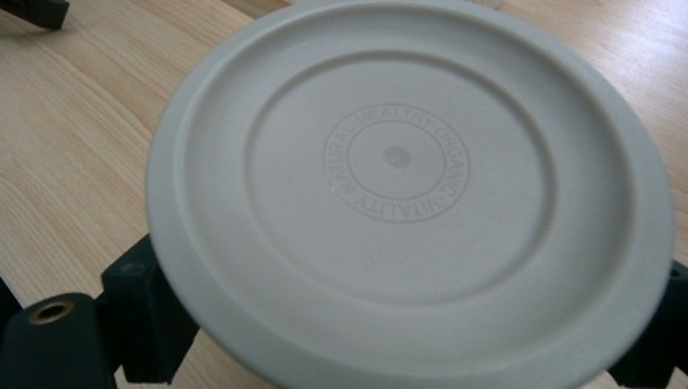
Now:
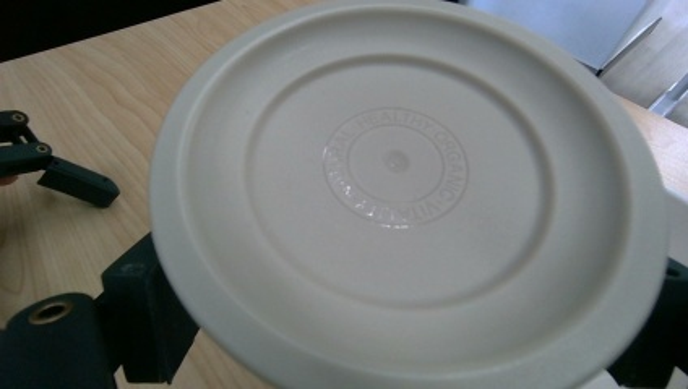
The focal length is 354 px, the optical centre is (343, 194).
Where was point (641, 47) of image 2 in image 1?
out of view
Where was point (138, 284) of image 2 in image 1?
on the gripper
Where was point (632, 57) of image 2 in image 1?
out of view
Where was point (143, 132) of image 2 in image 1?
out of view
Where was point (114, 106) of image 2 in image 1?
out of view
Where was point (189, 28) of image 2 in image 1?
out of view
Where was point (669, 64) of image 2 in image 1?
out of view
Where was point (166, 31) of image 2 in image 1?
out of view
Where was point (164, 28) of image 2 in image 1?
out of view
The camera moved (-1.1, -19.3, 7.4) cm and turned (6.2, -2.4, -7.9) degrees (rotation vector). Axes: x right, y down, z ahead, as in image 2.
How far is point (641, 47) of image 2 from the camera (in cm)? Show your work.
Match in image 1: out of view, so can't triangulate
Depth ≈ 159.0 cm
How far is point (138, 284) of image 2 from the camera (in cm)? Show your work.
Match in image 1: it moves with the camera, so can't triangulate
Depth ≈ 6.3 cm
